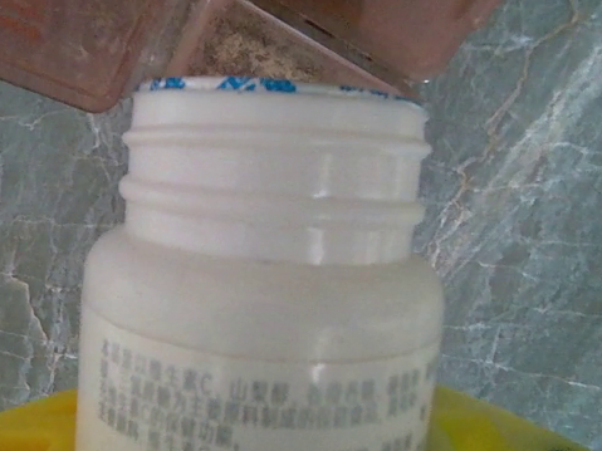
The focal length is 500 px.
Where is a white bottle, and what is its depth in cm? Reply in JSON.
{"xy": [264, 288], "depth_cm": 5.0}
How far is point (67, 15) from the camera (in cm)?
6.9
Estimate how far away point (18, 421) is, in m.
0.071
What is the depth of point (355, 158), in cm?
5.2
